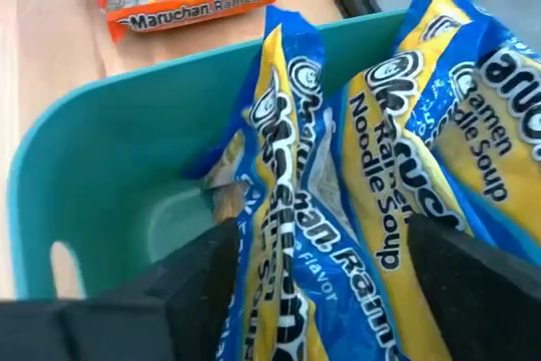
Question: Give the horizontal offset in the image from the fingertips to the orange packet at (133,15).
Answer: About 112 millimeters left.

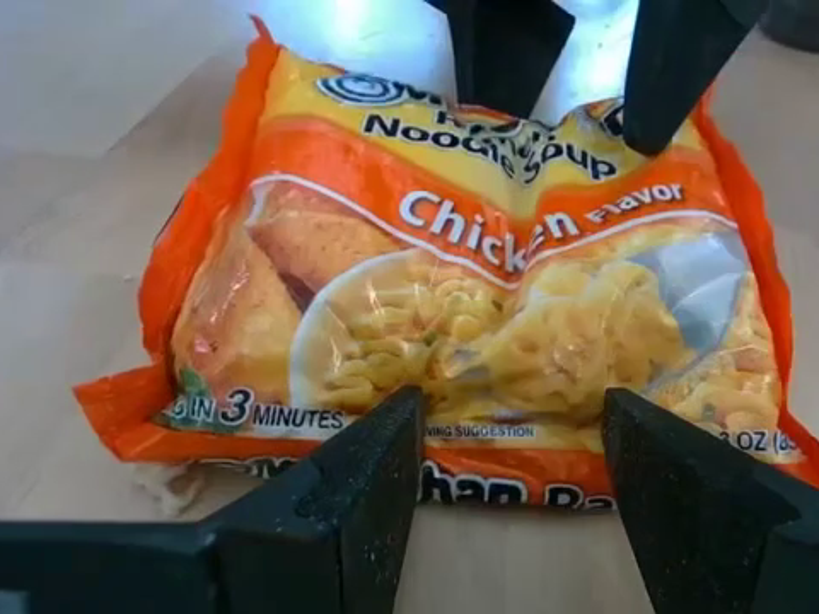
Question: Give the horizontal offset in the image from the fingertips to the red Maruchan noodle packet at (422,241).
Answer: About 18 millimeters left.

